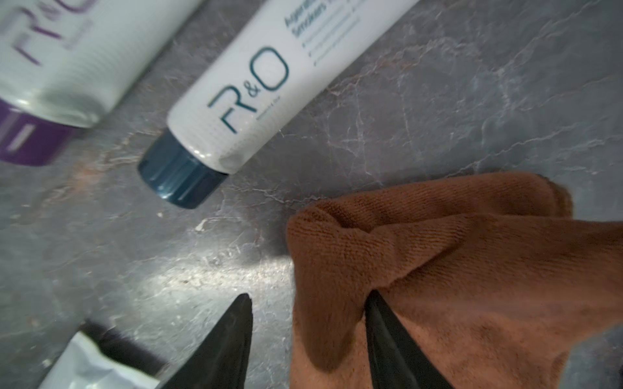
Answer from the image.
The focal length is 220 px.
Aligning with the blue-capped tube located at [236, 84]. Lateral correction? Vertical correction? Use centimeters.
Left 2.5 centimetres; up 8.5 centimetres.
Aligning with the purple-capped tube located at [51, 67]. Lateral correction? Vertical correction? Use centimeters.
Left 8.1 centimetres; up 8.9 centimetres.
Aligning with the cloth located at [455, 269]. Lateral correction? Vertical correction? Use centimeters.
Right 5.9 centimetres; up 2.2 centimetres.
